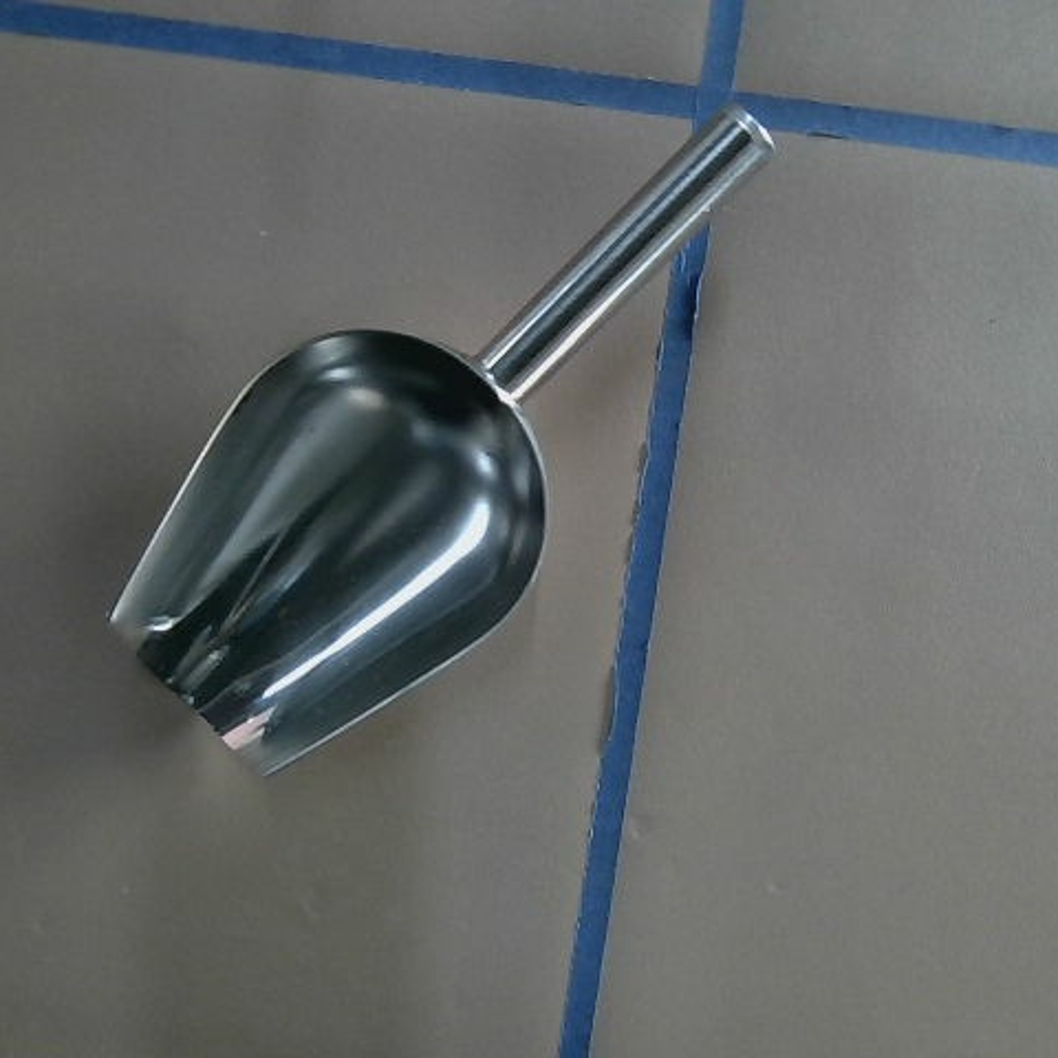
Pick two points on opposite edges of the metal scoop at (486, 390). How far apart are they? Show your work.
True size ≈ 23.8 cm
Endpoints: (181, 695), (755, 122)
Size in the image = √((755 − 181)² + (695 − 122)²) = 811 px
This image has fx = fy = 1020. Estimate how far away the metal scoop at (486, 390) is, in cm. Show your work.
Distance from the camera = focal length × true size / size in the image = 1020 × 23.8 / 811 = 29.9 cm
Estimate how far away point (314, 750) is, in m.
0.33
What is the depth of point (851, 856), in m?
0.33
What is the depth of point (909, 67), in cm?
31.2
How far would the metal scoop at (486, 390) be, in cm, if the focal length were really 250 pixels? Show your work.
Distance from the camera = focal length × true size / size in the image = 250 × 23.8 / 811 = 7.3 cm
